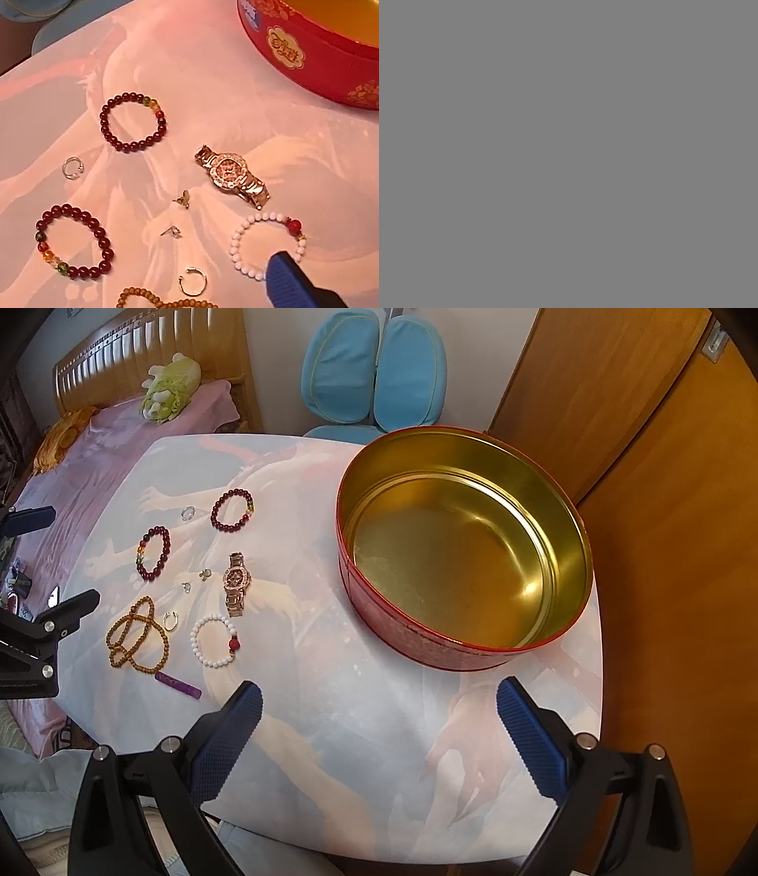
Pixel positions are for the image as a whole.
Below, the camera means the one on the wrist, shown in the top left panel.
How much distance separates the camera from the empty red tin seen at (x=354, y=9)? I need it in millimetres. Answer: Around 353 millimetres.
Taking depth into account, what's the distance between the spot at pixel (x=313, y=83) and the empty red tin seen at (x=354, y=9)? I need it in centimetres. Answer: Around 15.2 centimetres.
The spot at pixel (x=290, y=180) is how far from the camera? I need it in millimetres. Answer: Around 276 millimetres.
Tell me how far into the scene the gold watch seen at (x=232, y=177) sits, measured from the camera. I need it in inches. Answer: Around 10.8 inches.
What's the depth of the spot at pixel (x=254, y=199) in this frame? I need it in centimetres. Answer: Around 26.7 centimetres.
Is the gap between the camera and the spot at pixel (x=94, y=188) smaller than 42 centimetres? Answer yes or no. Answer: Yes.
